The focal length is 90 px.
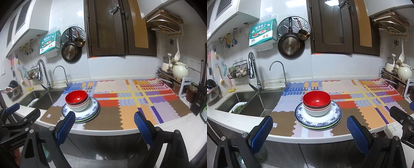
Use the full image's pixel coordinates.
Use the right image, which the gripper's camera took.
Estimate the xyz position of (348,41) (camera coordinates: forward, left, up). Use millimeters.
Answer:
(641, -313, 362)

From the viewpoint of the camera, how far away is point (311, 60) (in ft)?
2.465

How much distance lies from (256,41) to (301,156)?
86.8 cm

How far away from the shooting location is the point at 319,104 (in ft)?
1.356

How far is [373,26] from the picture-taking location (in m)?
0.636

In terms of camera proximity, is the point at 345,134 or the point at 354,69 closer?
the point at 345,134

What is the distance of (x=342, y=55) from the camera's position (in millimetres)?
727

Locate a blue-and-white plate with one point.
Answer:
(318, 120)

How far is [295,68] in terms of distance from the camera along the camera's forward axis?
0.783 m

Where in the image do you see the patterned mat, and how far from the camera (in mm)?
[362,99], 498 mm

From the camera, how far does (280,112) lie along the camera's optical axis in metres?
0.454

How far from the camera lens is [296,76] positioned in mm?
812

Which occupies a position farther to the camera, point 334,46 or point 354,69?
point 354,69

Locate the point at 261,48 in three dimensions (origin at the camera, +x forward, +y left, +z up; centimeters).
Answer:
(63.2, 40.2, 30.5)

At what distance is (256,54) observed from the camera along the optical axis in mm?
726

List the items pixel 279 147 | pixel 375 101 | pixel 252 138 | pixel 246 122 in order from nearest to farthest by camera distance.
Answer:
pixel 252 138, pixel 279 147, pixel 246 122, pixel 375 101

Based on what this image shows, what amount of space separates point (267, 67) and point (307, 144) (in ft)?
2.415

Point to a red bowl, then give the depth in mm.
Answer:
(316, 100), 426 mm

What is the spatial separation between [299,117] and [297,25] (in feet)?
2.248

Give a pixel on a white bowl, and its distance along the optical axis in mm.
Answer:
(317, 112), 348 mm

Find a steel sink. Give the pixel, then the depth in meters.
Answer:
(252, 101), 0.638 meters

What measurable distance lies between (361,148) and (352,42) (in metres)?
0.766
